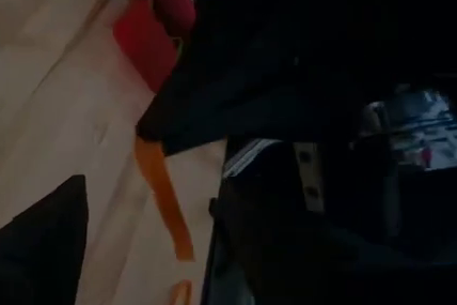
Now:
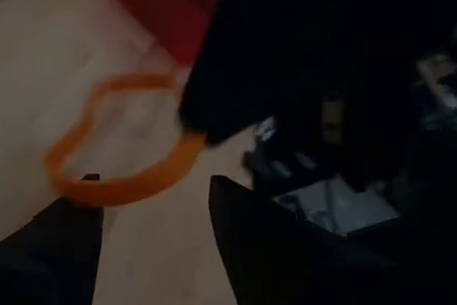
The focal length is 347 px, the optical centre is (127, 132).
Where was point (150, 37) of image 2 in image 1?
[151, 96]
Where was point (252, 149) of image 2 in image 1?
[217, 194]
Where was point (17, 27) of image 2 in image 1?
[52, 110]
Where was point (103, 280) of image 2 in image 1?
out of view
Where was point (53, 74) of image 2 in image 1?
[79, 154]
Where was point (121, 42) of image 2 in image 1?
[130, 105]
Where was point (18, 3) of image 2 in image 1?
[53, 83]
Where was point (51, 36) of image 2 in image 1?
[78, 114]
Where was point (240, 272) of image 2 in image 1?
on the gripper
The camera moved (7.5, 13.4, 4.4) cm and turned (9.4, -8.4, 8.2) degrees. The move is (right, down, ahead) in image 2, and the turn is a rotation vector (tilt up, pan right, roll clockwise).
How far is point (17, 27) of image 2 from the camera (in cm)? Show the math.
In image 1: (52, 110)
Lens distortion: small
Corrected for the turn = (52, 110) rotated by (-9.4, 8.4, -8.2) degrees = (105, 174)
Parallax in y = 174 - 27 = 147 px
Pixels from centre = 174 - 132 = 42 px
Depth = (focal length × move down - pixels from centre × move ahead) / parallax = (347 × 13.4 - 42 × 4.4) / 147 = (4649.8 - 184.8) / 147 = 4465 / 147 = 30.4 cm
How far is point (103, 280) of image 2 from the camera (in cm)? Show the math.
In image 1: out of view, so can't triangulate
Depth ≈ 24.2 cm
